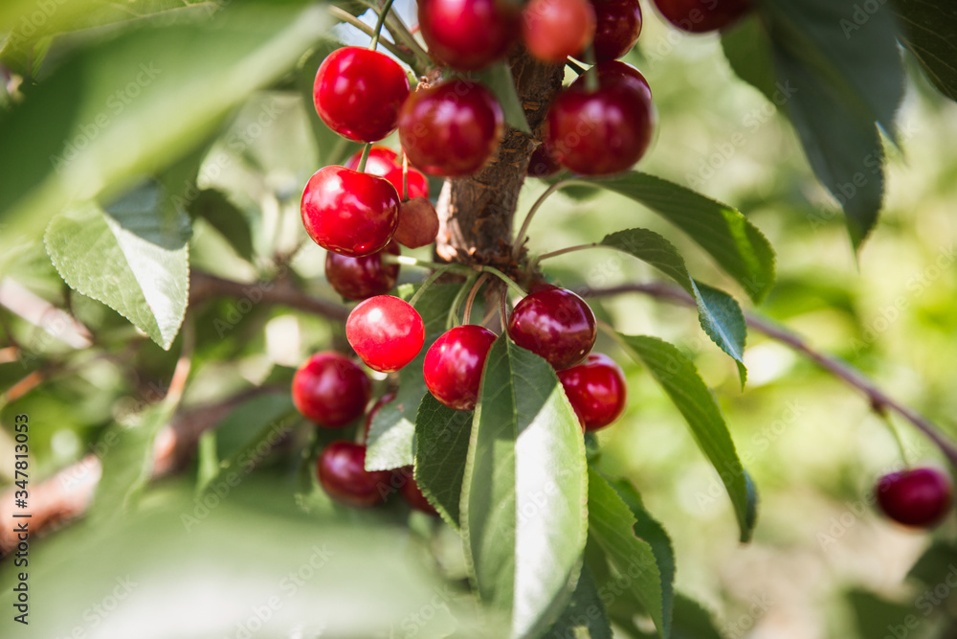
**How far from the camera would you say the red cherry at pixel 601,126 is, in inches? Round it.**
About 5 inches.

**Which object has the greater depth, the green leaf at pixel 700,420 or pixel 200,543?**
The green leaf at pixel 700,420.

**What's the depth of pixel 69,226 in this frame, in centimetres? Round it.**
About 18 centimetres.

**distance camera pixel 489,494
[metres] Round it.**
About 0.13 metres.

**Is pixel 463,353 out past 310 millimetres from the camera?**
No.

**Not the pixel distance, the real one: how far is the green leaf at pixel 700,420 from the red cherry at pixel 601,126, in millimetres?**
About 91 millimetres.

